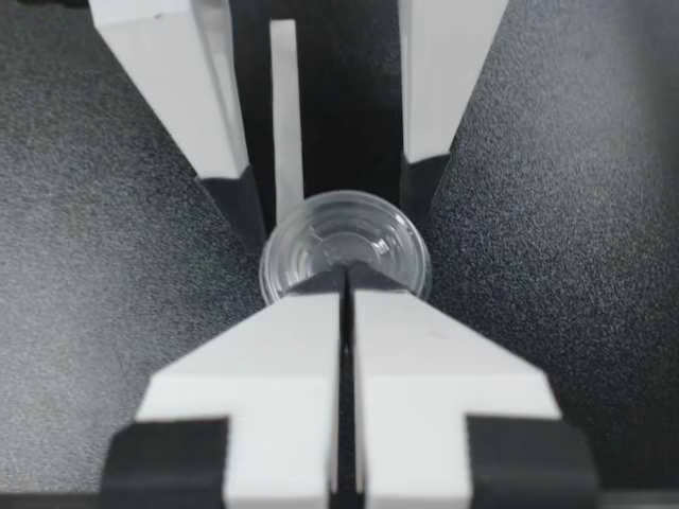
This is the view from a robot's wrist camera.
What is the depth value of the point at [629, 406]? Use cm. 18.6 centimetres.
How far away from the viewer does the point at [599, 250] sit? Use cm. 20.0 centimetres.
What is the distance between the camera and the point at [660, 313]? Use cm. 19.4 centimetres.
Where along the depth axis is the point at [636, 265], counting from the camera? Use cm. 19.9 centimetres.
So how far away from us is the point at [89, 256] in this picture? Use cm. 20.4 centimetres.
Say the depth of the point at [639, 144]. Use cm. 21.0 centimetres.
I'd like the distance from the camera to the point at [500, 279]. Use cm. 19.8 centimetres.
